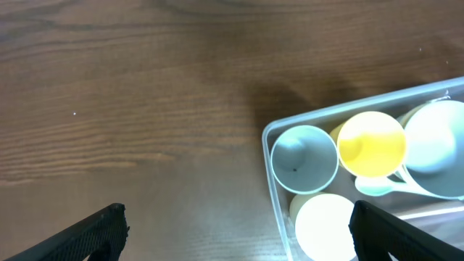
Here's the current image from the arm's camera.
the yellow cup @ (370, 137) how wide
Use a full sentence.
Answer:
The width across the yellow cup @ (370, 137) works out to 7.4 centimetres.
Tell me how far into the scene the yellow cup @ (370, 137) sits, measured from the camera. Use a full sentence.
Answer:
The range from the camera to the yellow cup @ (370, 137) is 27.6 centimetres.
